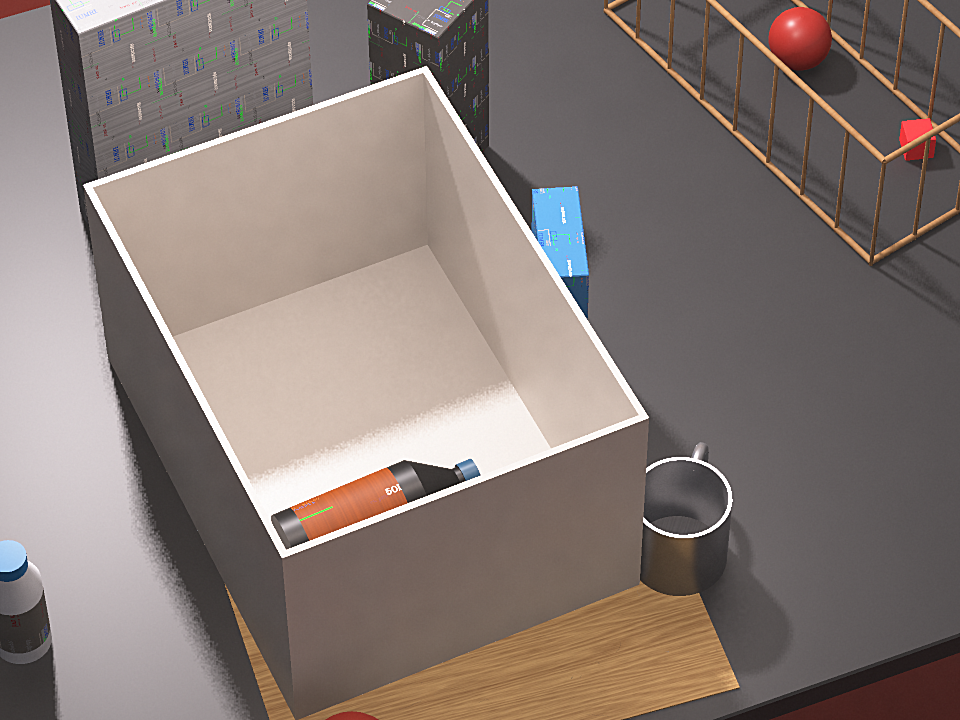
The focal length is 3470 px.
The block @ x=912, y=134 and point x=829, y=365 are 0.25 meters apart.
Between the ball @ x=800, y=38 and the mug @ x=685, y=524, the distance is 0.52 meters.
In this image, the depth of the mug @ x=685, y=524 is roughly 2.81 meters.
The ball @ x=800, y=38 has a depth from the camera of 3.09 meters.
